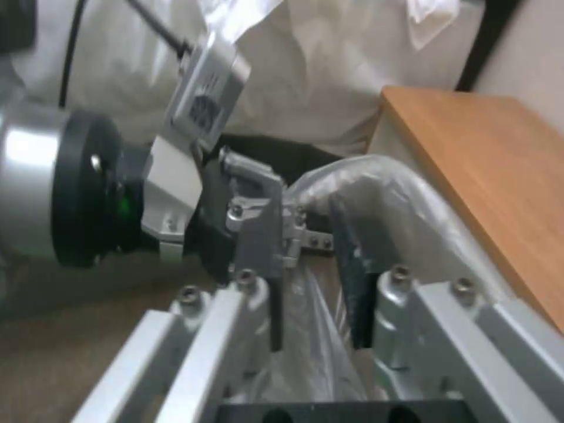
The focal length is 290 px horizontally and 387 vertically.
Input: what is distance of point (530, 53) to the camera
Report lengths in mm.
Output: 540 mm.
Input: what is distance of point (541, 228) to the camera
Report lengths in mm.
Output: 343 mm.
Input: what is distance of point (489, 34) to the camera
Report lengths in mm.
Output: 599 mm.
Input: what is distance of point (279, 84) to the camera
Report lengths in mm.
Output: 428 mm.
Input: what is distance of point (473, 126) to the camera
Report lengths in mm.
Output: 483 mm.
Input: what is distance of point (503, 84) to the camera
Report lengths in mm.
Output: 587 mm.
